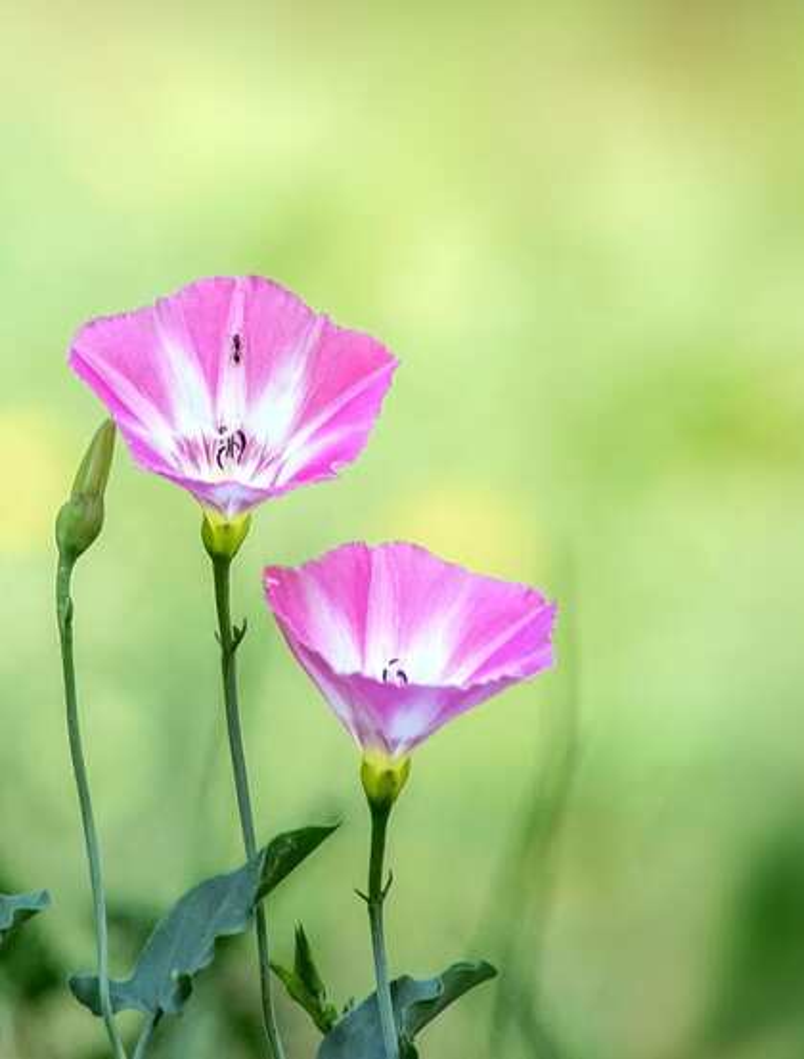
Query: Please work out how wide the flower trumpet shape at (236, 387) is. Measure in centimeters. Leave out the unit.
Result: 2.5
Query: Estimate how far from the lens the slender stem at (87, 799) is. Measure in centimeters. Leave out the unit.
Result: 23.1
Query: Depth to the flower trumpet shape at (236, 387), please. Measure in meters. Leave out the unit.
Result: 0.235
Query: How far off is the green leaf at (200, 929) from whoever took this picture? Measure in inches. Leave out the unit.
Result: 9.3
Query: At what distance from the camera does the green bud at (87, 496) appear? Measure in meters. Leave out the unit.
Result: 0.230
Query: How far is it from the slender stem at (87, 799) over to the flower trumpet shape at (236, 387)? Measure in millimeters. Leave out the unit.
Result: 36
